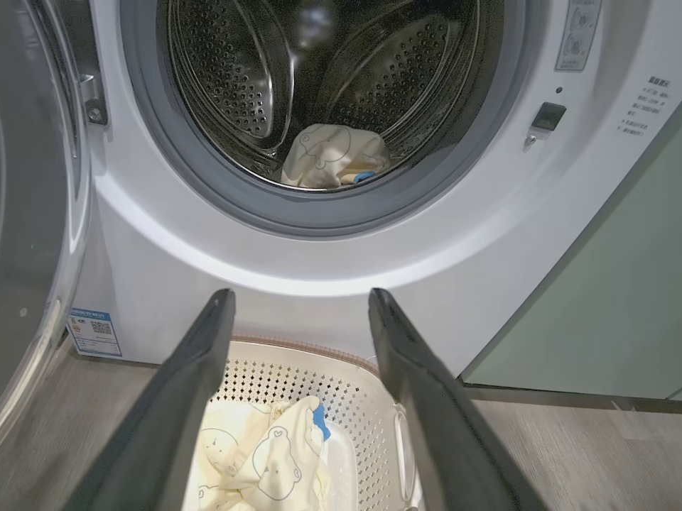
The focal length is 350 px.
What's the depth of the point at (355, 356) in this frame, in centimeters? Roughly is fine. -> 47 centimeters.
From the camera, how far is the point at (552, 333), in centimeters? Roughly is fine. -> 49 centimeters.
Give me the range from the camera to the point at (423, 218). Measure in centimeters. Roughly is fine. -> 38 centimeters.
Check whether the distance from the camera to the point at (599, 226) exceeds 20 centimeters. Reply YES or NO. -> YES.
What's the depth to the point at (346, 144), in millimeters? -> 417 millimeters.
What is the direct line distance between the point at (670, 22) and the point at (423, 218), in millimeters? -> 236 millimeters.
